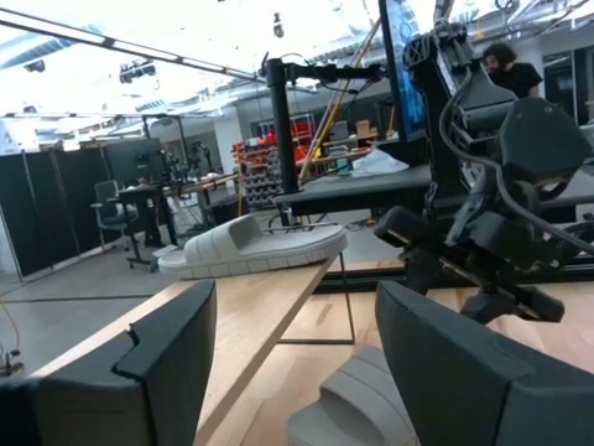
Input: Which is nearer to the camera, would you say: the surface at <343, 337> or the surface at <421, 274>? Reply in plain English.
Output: The surface at <421, 274> is closer to the camera.
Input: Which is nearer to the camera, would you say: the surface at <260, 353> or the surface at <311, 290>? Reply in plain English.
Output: The surface at <260, 353> is closer to the camera.
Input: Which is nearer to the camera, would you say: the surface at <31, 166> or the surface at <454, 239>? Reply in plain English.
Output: The surface at <454, 239> is closer to the camera.
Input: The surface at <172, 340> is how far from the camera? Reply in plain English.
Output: 2.7 in from the camera.
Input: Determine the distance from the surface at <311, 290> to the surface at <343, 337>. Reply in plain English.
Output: Close to 8.0 in.
